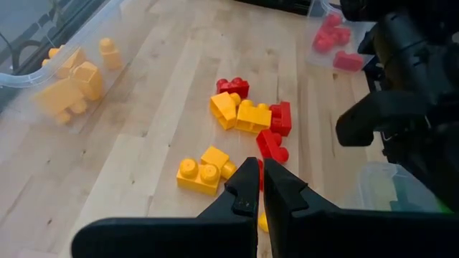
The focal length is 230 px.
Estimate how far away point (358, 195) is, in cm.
26.2
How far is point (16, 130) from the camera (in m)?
0.389
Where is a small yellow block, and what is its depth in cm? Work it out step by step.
Position in the image: (198, 176)
Endpoints: (178, 170), (218, 182)
Span in pixels = √((218 − 178)² + (182 − 170)²) = 42 px
Real span ≈ 6.1 cm
Distance = focal length × real span / span in pixels = 230 × 6.1 / 42 = 33.4 cm
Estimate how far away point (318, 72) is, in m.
0.579
